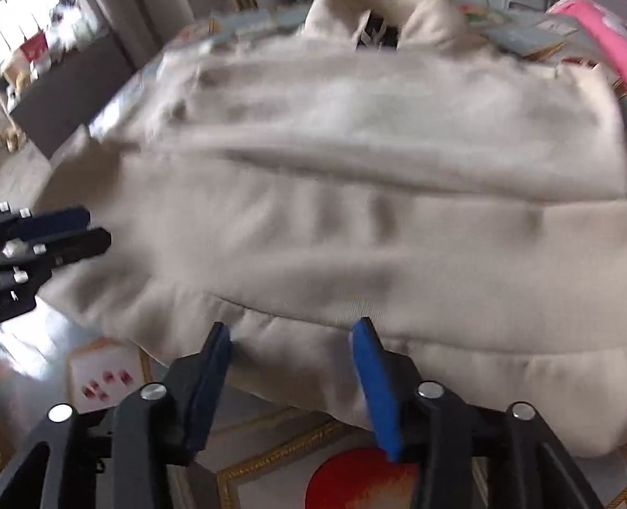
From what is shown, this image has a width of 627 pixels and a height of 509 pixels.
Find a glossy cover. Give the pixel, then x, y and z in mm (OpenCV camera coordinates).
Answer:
[346, 499], at (17, 112, 120)

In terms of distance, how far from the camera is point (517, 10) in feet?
1.212

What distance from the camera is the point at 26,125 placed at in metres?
0.869

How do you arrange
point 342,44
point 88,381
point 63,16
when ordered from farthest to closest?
point 63,16
point 342,44
point 88,381

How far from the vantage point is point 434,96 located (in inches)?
8.74

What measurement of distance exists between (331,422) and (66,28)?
1622 millimetres

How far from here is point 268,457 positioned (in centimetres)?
13.5

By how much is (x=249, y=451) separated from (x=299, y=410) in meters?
0.033

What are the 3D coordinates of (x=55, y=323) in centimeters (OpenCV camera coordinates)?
(-19.2, 5.3, 18.7)

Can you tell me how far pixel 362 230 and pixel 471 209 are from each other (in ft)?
0.202

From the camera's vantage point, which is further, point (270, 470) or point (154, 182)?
point (154, 182)

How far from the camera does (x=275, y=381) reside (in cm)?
13.6

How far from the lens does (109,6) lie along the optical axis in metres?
0.918

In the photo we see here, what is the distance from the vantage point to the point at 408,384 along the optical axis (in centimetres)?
8.4

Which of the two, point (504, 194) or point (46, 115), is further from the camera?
point (46, 115)

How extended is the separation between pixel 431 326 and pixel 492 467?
0.075 meters

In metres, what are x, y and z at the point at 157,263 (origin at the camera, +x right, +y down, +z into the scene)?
(-0.090, 0.005, 0.175)

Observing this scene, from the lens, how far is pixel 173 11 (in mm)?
1212
